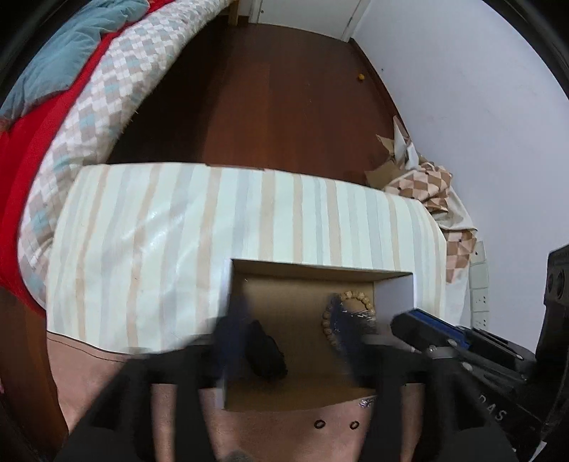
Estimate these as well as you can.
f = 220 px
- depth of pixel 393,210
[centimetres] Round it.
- 29 cm.
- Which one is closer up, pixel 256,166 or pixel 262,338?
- Pixel 262,338.
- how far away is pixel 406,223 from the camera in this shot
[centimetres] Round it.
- 29 cm.
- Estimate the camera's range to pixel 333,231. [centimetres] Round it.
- 26 cm.
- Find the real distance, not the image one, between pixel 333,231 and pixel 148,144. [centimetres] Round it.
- 83 cm.
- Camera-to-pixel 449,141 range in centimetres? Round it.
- 69 cm.
